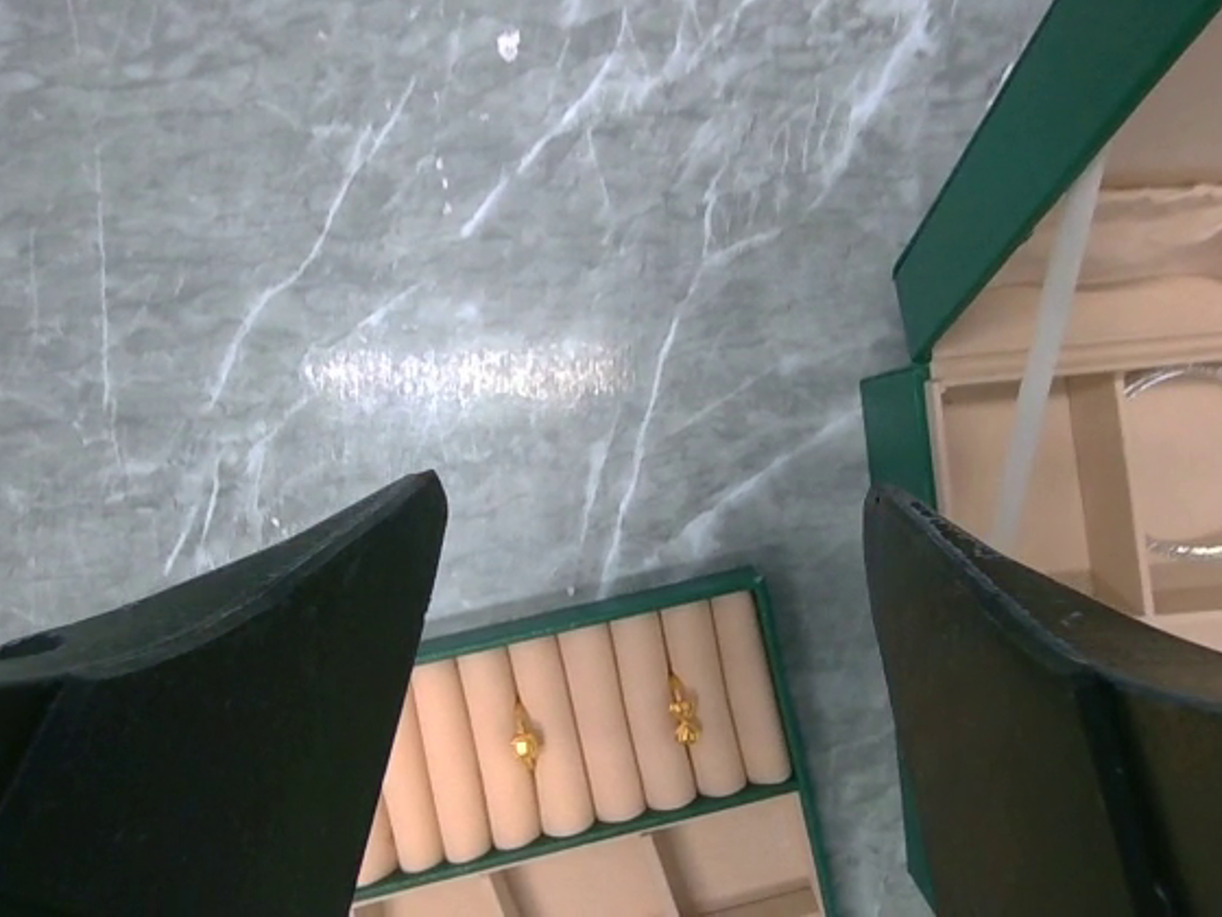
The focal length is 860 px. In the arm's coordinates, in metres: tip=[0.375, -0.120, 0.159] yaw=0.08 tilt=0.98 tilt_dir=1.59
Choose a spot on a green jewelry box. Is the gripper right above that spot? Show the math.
Green jewelry box: pixel (1159, 208)
Going straight down, the gripper lands at: (635, 490)
Offset right in the picture ≈ 0.118 m
Offset up in the picture ≈ 0.067 m
Picture right, in the arm's axes = (cos(yaw), sin(yaw)) = (cos(0.08), sin(0.08)) = (0.997, 0.080)
Picture up, in the arm's axes = (-sin(yaw), cos(yaw)) = (-0.080, 0.997)
Move = offset right × picture right + offset up × picture up = 0.118 × (0.997, 0.080) + 0.067 × (-0.080, 0.997) = (0.112, 0.076) m
Goal = tip + move = (0.375, -0.120) + (0.112, 0.076) = (0.487, -0.044) m
Distance to move = √(0.112² + 0.076²) = 0.135 m
Lined up (within 0.02 m)? 0.135 ≥ 0.02, so no
